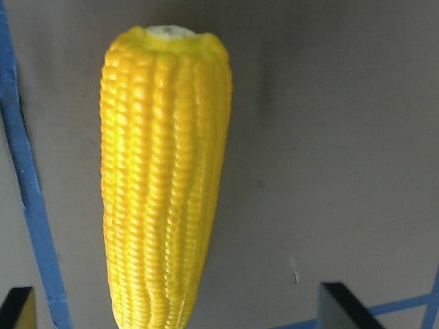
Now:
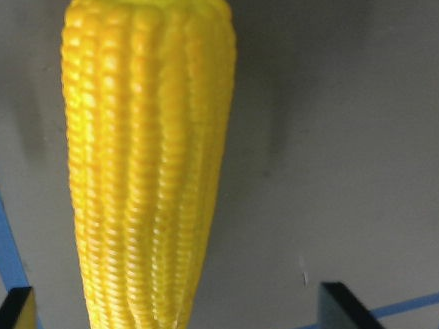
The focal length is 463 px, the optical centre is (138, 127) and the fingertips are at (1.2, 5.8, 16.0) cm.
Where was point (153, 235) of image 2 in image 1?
[167, 225]
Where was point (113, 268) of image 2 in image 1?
[134, 252]
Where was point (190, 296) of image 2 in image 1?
[195, 280]
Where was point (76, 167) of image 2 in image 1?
[108, 171]
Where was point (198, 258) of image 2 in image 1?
[202, 247]
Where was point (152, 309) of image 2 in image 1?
[164, 288]
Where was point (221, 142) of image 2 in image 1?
[221, 153]
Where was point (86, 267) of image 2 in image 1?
[112, 253]
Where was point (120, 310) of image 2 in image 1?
[139, 288]
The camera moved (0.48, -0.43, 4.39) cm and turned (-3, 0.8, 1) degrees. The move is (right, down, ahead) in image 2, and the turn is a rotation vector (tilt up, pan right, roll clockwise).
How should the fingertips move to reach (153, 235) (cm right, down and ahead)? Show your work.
Same point in image 1: (167, 225)
Lens distortion: small
Without the rotation = (167, 225) rotated by (3, -0.8, -1) degrees = (162, 199)
Shift in y = 199 - 235 = -36 px
Pixels from centre = 199 - 127 = 72 px
Depth = (focal length * move down - pixels from centre * move ahead) / shift = (463 * (-0.43) - 72 * 4.39) / (-36) = (-199.09 - 316.08) / (-36) = -515.17 / (-36) = 14.3 cm
Right of the camera = (x - centre x) * depth / focal length = (153 - 138) * 14.3 / 463 = 0.5 cm
Down from the camera = (y - centre y) * depth / focal length = (235 - 127) * 14.3 / 463 = 3.3 cm
Offset = (right, down, depth) - fingertips = (0.5, 3.3, 14.3) - (1.2, 5.8, 16.0) = (-0.7, -2.5, -1.7) cm
Would the fingertips close on that exact spot? no
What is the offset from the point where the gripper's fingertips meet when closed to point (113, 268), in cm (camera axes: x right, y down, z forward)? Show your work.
Same point in image 1: (134, 252)
Lens distortion: small
Without the rotation = (134, 252) rotated by (3, -0.8, -1) degrees = (130, 226)
Shift in y = 226 - 268 = -42 px
Pixels from centre = 226 - 127 = 99 px
Depth = (focal length * move down - pixels from centre * move ahead) / shift = (463 * (-0.43) - 99 * 4.39) / (-42) = (-199.09 - 434.61) / (-42) = -633.7 / (-42) = 15.1 cm
Right of the camera = (x - centre x) * depth / focal length = (113 - 138) * 15.1 / 463 = -0.8 cm
Down from the camera = (y - centre y) * depth / focal length = (268 - 127) * 15.1 / 463 = 4.6 cm
Offset = (right, down, depth) - fingertips = (-0.8, 4.6, 15.1) - (1.2, 5.8, 16.0) = (-2.0, -1.2, -0.9) cm
Would the fingertips close on that exact spot? maybe
